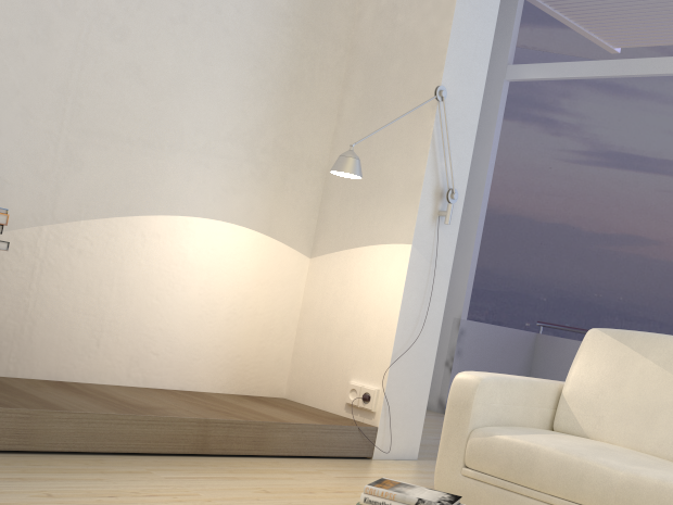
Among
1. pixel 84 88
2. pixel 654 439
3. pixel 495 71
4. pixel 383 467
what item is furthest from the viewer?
pixel 495 71

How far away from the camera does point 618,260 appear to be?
36.0 ft

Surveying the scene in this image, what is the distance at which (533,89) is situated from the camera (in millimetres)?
11185

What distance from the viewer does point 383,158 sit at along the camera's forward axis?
505cm

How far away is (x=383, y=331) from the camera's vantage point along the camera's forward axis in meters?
4.86

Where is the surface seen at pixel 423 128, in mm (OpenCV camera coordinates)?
(443, -627, 4889)

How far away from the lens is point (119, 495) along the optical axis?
3103 millimetres

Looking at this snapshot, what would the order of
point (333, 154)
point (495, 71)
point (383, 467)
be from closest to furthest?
point (383, 467) < point (333, 154) < point (495, 71)

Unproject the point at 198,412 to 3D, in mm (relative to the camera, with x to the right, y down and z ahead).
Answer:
(-598, 689, 4147)

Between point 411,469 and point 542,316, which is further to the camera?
point 542,316

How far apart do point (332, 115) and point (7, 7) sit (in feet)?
6.32

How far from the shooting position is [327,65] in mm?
5265

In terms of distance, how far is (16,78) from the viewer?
4033 millimetres

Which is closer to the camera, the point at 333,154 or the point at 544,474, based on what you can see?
the point at 544,474

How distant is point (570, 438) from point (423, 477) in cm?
101

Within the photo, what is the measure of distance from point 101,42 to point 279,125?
1110 mm

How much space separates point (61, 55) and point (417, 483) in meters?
2.46

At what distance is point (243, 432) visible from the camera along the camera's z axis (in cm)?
416

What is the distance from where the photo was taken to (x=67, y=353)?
14.2 feet

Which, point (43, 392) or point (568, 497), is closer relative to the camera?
point (568, 497)

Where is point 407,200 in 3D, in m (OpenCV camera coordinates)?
(0.36, -0.26, 4.89)

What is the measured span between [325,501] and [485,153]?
4.73 metres

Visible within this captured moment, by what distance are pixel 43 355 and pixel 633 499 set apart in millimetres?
2532
